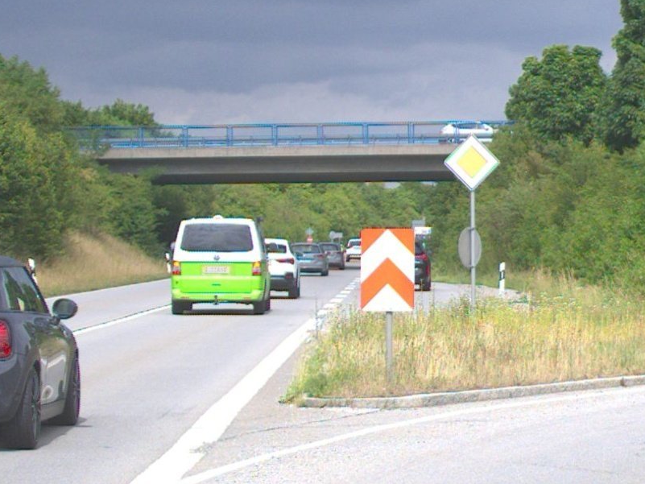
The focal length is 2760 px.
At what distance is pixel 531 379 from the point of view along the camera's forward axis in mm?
26066

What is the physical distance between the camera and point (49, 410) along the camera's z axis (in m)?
19.3

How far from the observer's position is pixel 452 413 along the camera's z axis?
23215 millimetres

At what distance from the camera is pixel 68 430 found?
21466 millimetres

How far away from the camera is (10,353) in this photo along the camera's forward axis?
18823 millimetres
